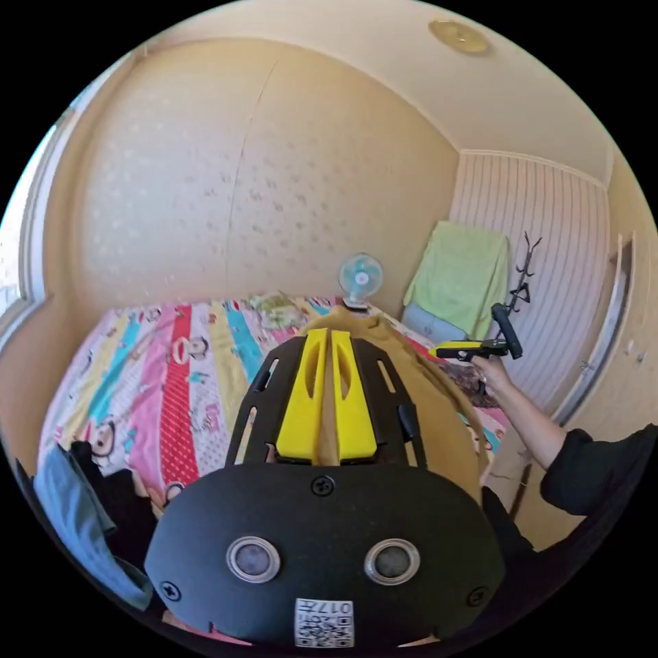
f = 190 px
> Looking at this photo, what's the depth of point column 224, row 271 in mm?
About 1188 millimetres.
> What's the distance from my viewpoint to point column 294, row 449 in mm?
About 61 millimetres.
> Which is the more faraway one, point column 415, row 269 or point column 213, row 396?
Point column 415, row 269.
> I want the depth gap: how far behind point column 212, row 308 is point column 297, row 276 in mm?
About 380 millimetres.
